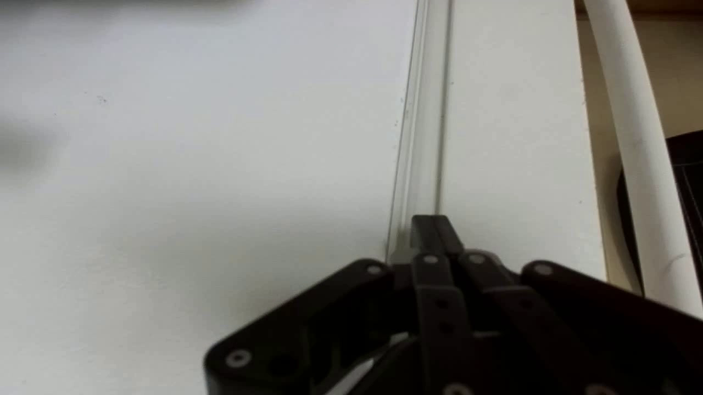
What depth does the camera see the point at (494, 150) at?
A. 84 cm B. 20 cm C. 41 cm
B
Would you say the point at (234, 366) is behind the point at (440, 219), depth-wise, from the camera's view?
A. Yes B. No
B
So how far away from us is the point at (62, 197) in this picture?
A. 10 cm B. 21 cm C. 5 cm
B
i need the depth for the point at (72, 258)
A. 13 cm B. 29 cm C. 44 cm D. 19 cm
D
Find the distance between the point at (62, 197) and the point at (234, 366).
A. 18 cm B. 30 cm
A
